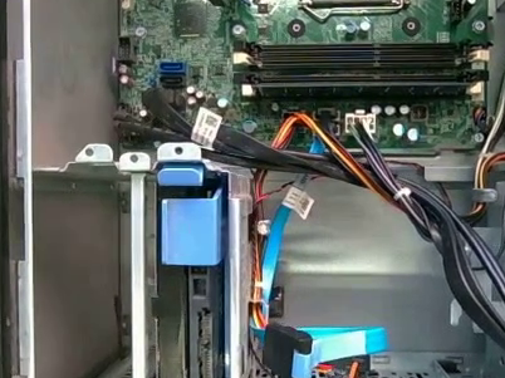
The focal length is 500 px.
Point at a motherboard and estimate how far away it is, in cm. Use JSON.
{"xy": [337, 11], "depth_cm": 32.5}
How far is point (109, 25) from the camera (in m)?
0.325
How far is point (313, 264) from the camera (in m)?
0.350
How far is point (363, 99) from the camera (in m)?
0.323
